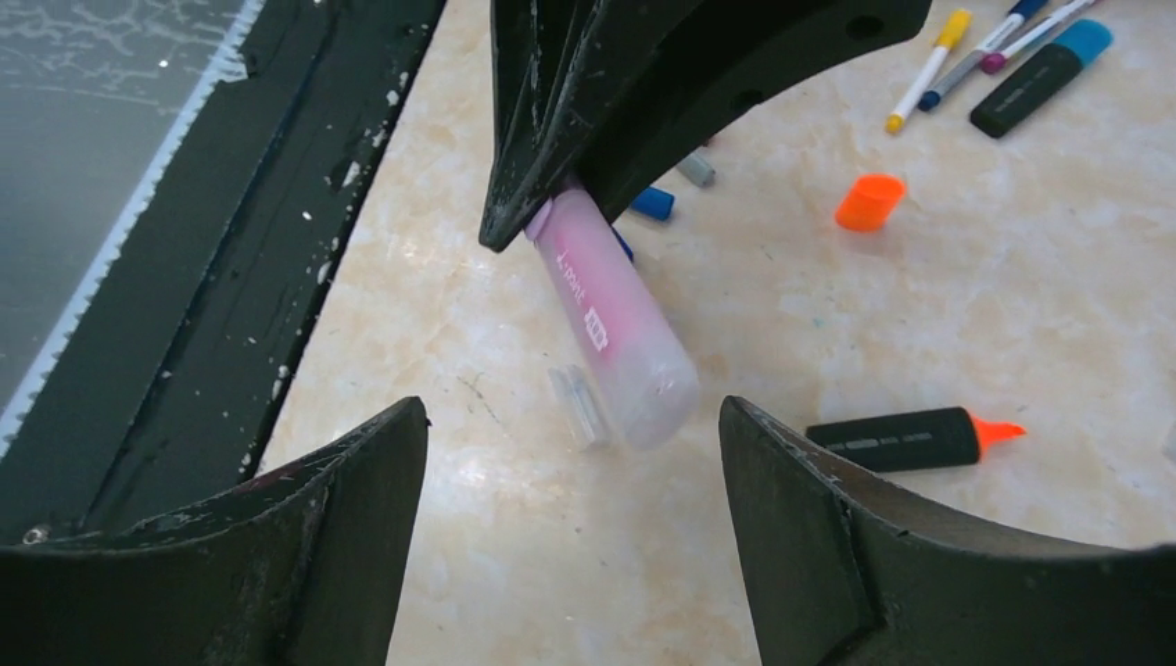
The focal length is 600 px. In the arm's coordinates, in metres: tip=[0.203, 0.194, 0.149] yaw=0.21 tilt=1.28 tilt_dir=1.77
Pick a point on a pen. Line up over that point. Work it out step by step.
Pen: at (616, 326)
Where the gripper would land: (572, 502)
Gap right in the image ≈ 0.009 m
Gap up in the image ≈ 0.014 m
Image right, in the arm's axes = (cos(yaw), sin(yaw)) = (cos(0.21), sin(0.21)) = (0.978, 0.208)
Image up, in the arm's axes = (-sin(yaw), cos(yaw)) = (-0.208, 0.978)
Move = gap right × image right + gap up × image up = 0.009 × (0.978, 0.208) + 0.014 × (-0.208, 0.978) = (0.006, 0.016) m
Goal = tip + move = (0.203, 0.194) + (0.006, 0.016) = (0.209, 0.210) m
Distance to move = √(0.006² + 0.016²) = 0.017 m
Lined up to begin with (within 0.02 m)? 0.017 < 0.02, so yes
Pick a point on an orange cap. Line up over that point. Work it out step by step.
Orange cap: at (870, 201)
Where the gripper would land: (572, 502)
Gap right in the image ≈ 0.154 m
Gap up in the image ≈ 0.148 m
Image right, in the arm's axes = (cos(yaw), sin(yaw)) = (cos(0.21), sin(0.21)) = (0.978, 0.208)
Image up, in the arm's axes = (-sin(yaw), cos(yaw)) = (-0.208, 0.978)
Move = gap right × image right + gap up × image up = 0.154 × (0.978, 0.208) + 0.148 × (-0.208, 0.978) = (0.120, 0.177) m
Goal = tip + move = (0.203, 0.194) + (0.120, 0.177) = (0.323, 0.371) m
Distance to move = √(0.120² + 0.177²) = 0.214 m
Lined up to begin with (within 0.02 m)? 0.214 ≥ 0.02, so no
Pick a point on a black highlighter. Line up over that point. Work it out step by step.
Black highlighter: at (910, 437)
Where the gripper would land: (572, 502)
Gap right in the image ≈ 0.154 m
Gap up in the image ≈ 0.026 m
Image right, in the arm's axes = (cos(yaw), sin(yaw)) = (cos(0.21), sin(0.21)) = (0.978, 0.208)
Image up, in the arm's axes = (-sin(yaw), cos(yaw)) = (-0.208, 0.978)
Move = gap right × image right + gap up × image up = 0.154 × (0.978, 0.208) + 0.026 × (-0.208, 0.978) = (0.145, 0.057) m
Goal = tip + move = (0.203, 0.194) + (0.145, 0.057) = (0.348, 0.251) m
Distance to move = √(0.145² + 0.057²) = 0.156 m
Lined up to begin with (within 0.02 m)? 0.156 ≥ 0.02, so no
